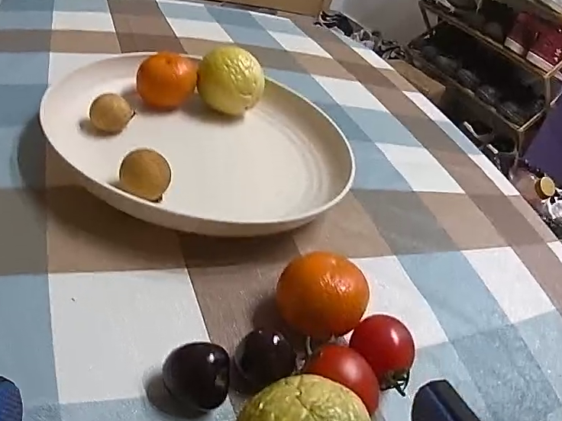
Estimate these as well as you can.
For a viewer looking at a mirror reflection of this photo, which item sits on the left-hand side, the orange at (321, 294) or the yellow lemon?
The orange.

If we want the orange at (321, 294) and the yellow lemon less likely to touch, which way should the orange at (321, 294) be nudged sideways in the picture, right or left?
Right.

After exchanging the positions of the orange at (321, 294) and the yellow lemon, would the camera see the yellow lemon as the nearer of the two?
Yes.

In a re-render with exponential distance fog, which would show stronger contrast, the orange at (321, 294) or the yellow lemon?
The orange.

